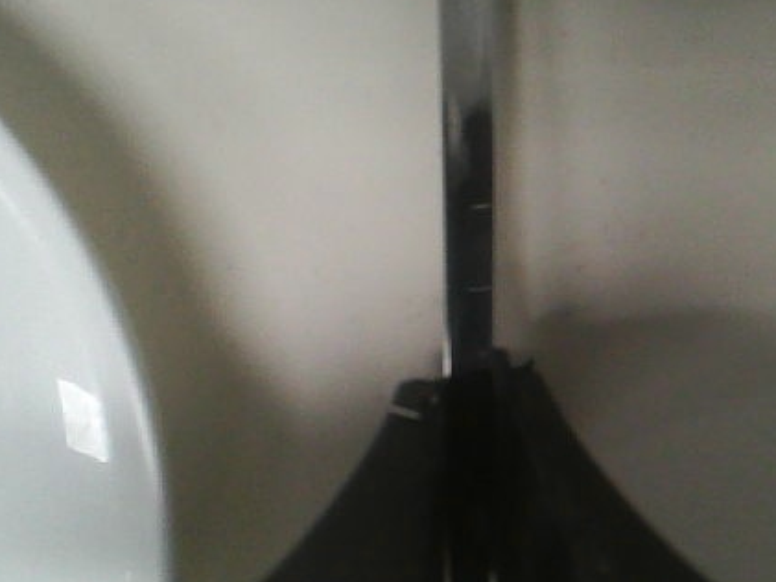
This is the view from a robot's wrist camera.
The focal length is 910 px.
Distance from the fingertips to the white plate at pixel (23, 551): 7 centimetres.
